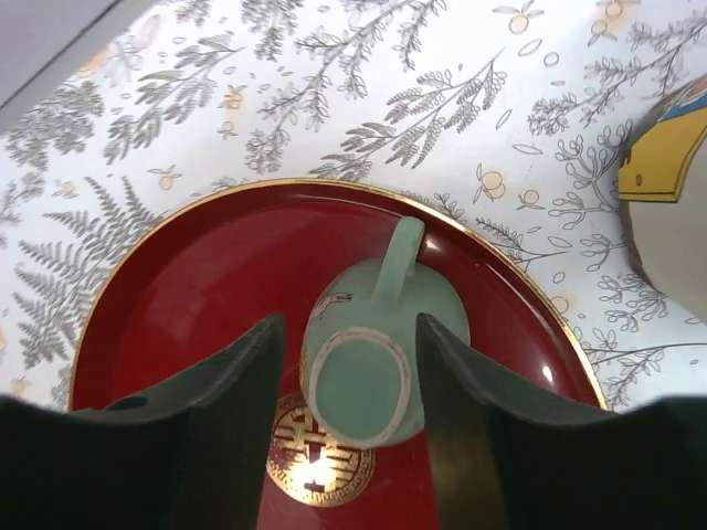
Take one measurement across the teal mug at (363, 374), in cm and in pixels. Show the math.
Physical size: about 8.9 cm
Edges: (332, 434), (422, 265)
Size in the image = sqrt((422 - 332)^2 + (434 - 265)^2) = 191 px
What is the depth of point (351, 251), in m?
0.232
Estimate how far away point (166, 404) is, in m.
0.074
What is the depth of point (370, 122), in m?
0.225
